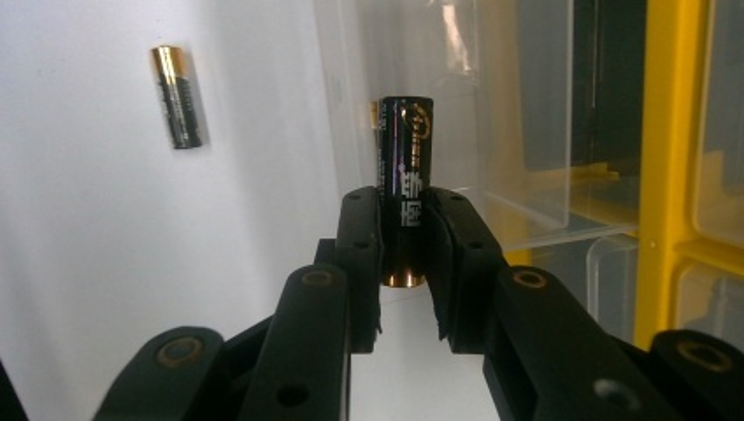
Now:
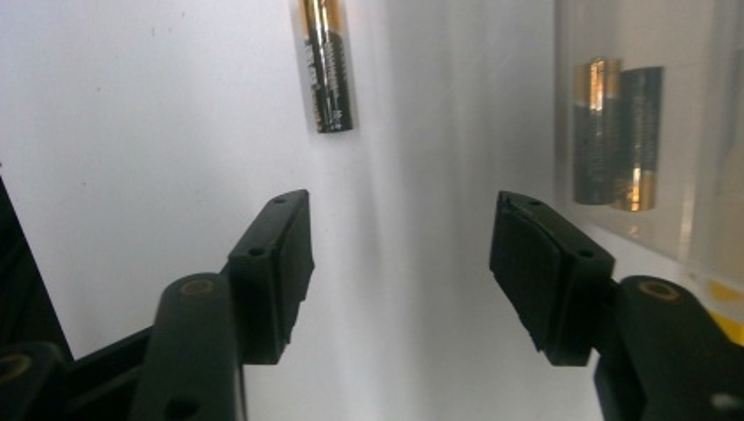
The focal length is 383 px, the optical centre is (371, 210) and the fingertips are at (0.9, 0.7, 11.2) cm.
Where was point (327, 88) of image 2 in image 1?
[176, 117]
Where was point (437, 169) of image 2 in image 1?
[275, 175]
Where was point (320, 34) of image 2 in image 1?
[167, 78]
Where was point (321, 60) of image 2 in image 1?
[170, 97]
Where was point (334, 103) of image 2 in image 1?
[182, 128]
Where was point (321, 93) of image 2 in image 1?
[173, 120]
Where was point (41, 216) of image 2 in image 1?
out of view
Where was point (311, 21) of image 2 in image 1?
[160, 69]
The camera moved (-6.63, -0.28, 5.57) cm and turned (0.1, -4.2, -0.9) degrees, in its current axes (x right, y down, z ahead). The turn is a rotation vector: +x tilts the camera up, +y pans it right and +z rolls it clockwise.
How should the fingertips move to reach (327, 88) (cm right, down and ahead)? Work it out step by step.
Same point in image 1: (176, 117)
Lens distortion: small
Without the rotation = (176, 117) rotated by (-0.1, 4.2, 0.9) degrees = (212, 118)
Parallax in x = 212 − 327 = -115 px
Pixels from centre = 212 − 371 = -159 px
Depth = (focal length × move right − pixels from centre × move ahead) ÷ parallax = (383 × (-6.63) − (-159) × 5.57) ÷ (-115) = (-2539.29 − (-885.63)) ÷ (-115) = -1653.66 ÷ (-115) = 14.4 cm
Right of the camera = (x − centre x) × depth ÷ focal length = (327 − 371) × 14.4 ÷ 383 = -1.7 cm
Down from the camera = (y − centre y) × depth ÷ focal length = (88 − 210) × 14.4 ÷ 383 = -4.6 cm
Offset = (right, down, depth) − fingertips = (-1.7, -4.6, 14.4) − (0.9, 0.7, 11.2) = (-2.6, -5.3, 3.2) cm
Would the fingertips close on that exact spot? no
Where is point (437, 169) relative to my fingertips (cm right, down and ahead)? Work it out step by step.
Same point in image 1: (275, 175)
Lens distortion: small
Without the rotation = (275, 175) rotated by (-0.1, 4.2, 0.9) degrees = (305, 175)
Parallax in x = 305 − 437 = -132 px
Pixels from centre = 305 − 371 = -66 px
Depth = (focal length × move right − pixels from centre × move ahead) ÷ parallax = (383 × (-6.63) − (-66) × 5.57) ÷ (-132) = (-2539.29 − (-367.62)) ÷ (-132) = -2171.67 ÷ (-132) = 16.5 cm
Right of the camera = (x − centre x) × depth ÷ focal length = (437 − 371) × 16.5 ÷ 383 = 2.8 cm
Down from the camera = (y − centre y) × depth ÷ focal length = (169 − 210) × 16.5 ÷ 383 = -1.8 cm
Offset = (right, down, depth) − fingertips = (2.8, -1.8, 16.5) − (0.9, 0.7, 11.2) = (1.9, -2.5, 5.3) cm
Would the fingertips close on that exact spot? no
